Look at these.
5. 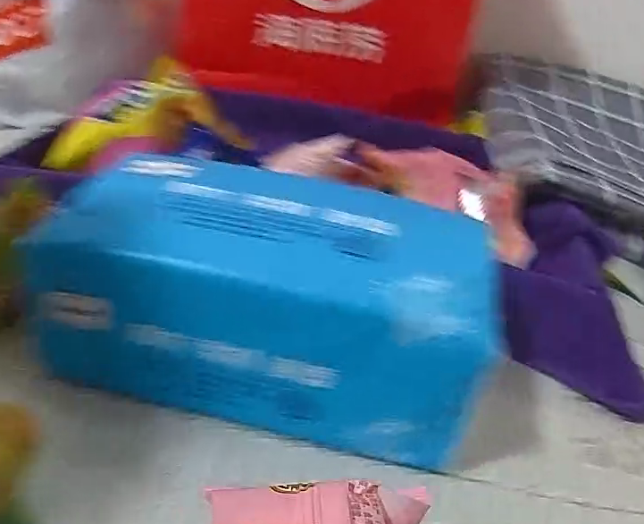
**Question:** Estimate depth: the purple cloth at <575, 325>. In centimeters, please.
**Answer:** 22.2cm

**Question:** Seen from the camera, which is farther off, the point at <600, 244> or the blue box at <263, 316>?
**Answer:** the point at <600, 244>

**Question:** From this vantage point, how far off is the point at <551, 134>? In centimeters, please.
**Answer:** 37.8cm

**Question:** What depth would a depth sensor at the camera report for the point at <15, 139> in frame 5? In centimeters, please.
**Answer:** 41.6cm

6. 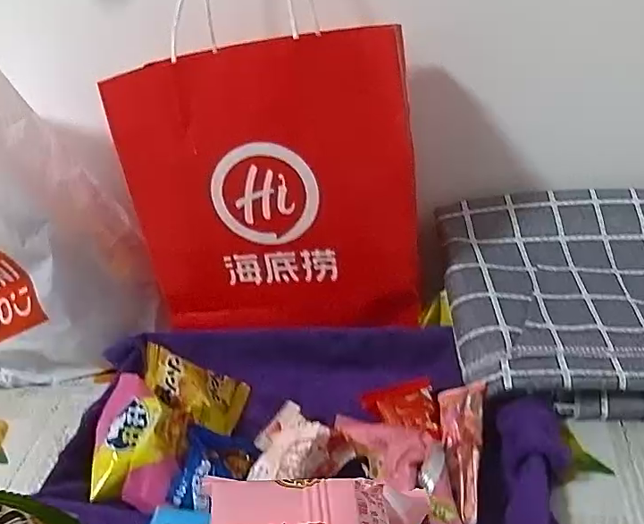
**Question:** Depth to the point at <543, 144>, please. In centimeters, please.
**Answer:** 50.6cm

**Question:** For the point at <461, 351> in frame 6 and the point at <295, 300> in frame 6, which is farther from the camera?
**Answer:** the point at <295, 300> in frame 6

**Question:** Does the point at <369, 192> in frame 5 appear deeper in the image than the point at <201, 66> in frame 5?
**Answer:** no

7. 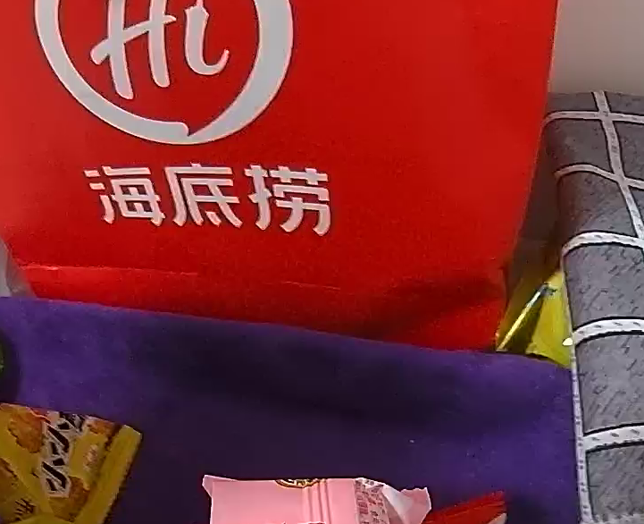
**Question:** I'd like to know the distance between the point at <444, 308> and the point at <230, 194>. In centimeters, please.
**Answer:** 9.0cm

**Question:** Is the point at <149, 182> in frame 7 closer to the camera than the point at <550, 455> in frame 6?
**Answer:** yes

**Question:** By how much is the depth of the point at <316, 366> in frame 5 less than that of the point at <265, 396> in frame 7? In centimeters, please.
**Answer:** 5.4cm

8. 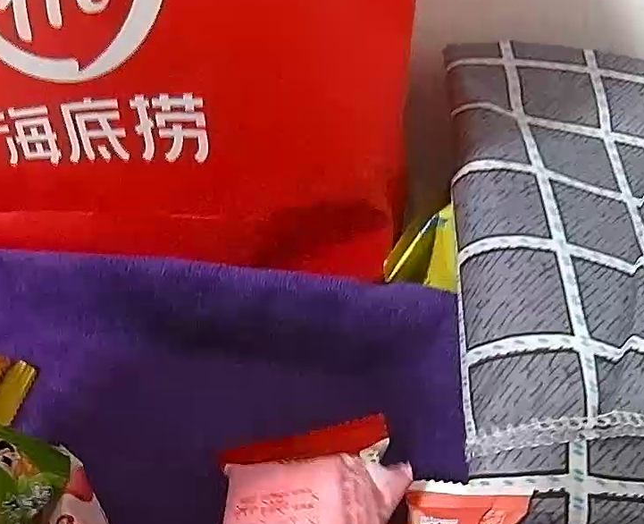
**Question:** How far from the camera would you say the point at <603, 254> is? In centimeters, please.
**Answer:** 18.0cm

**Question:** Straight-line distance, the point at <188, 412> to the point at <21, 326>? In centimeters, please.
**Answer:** 9.7cm

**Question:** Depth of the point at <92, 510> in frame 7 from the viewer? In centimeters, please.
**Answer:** 18.3cm

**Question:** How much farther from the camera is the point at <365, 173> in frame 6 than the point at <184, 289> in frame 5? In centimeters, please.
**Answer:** 24.8cm

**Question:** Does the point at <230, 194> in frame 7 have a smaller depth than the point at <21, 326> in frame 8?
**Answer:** yes

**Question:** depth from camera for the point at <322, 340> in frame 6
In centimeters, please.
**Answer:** 45.5cm

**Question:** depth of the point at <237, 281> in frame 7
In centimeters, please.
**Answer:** 21.8cm

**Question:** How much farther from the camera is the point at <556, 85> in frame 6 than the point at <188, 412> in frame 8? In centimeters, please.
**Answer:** 28.7cm

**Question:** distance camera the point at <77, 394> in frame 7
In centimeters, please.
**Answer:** 23.2cm

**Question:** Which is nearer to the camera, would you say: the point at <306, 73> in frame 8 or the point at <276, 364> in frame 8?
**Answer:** the point at <306, 73> in frame 8

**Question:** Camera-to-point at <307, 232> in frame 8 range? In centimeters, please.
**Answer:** 21.2cm

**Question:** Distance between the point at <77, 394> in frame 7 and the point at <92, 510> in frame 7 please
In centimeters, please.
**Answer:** 6.5cm

